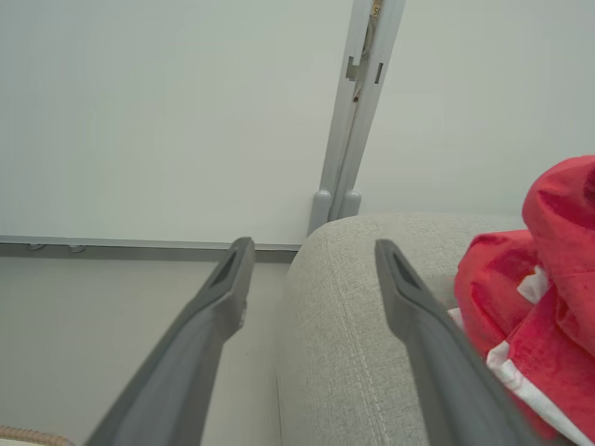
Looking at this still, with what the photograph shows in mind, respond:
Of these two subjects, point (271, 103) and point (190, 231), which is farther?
point (190, 231)

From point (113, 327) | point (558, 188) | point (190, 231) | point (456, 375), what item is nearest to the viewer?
point (456, 375)

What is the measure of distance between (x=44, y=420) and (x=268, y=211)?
516 millimetres

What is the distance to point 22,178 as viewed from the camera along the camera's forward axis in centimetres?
57.7

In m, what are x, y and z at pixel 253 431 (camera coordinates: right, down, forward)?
(-0.069, 0.332, 0.481)

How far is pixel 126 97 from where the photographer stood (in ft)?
1.70

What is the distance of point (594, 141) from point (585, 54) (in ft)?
0.73

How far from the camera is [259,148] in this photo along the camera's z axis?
60.0 centimetres

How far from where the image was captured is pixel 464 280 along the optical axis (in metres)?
0.21

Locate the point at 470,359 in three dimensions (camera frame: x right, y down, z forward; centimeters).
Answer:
(3.6, 2.9, 6.3)

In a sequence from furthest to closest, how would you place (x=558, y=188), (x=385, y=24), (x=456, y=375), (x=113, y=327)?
(x=113, y=327)
(x=385, y=24)
(x=558, y=188)
(x=456, y=375)

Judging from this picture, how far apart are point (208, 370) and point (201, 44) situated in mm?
542

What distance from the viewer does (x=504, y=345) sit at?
175 millimetres

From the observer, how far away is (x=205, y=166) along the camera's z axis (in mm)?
608

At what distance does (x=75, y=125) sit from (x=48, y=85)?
0.232ft

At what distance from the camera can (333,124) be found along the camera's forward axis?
23.41 inches

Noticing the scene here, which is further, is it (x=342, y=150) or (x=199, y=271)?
(x=199, y=271)

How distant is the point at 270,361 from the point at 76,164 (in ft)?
1.73

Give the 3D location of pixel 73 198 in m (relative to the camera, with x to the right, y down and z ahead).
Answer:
(-0.453, -0.050, 0.613)

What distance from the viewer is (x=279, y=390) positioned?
39.5cm

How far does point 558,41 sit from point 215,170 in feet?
2.30

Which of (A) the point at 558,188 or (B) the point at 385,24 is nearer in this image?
(A) the point at 558,188

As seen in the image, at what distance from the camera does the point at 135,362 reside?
0.55 m
